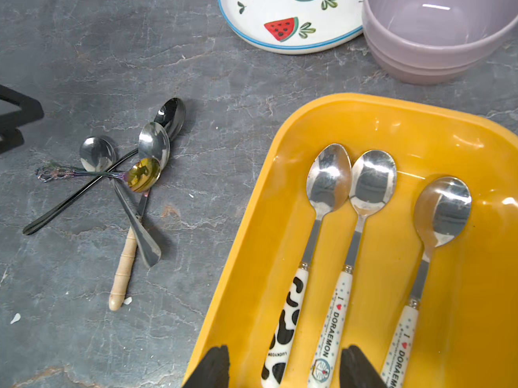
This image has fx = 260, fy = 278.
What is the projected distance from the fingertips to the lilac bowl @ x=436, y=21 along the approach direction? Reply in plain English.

Around 22 cm forward.

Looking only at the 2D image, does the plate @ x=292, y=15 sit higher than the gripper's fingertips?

Yes.

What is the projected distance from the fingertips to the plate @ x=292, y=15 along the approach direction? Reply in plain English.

Around 29 cm forward.

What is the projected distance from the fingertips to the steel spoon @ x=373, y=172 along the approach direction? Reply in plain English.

Around 14 cm forward.

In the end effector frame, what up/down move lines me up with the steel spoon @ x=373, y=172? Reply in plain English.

You need 2 cm up.

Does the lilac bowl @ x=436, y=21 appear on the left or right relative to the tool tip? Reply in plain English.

Should be right.

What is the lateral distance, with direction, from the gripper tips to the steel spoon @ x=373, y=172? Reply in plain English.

That's 7 cm to the right.

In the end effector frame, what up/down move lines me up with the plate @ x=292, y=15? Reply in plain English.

Move 14 cm up.

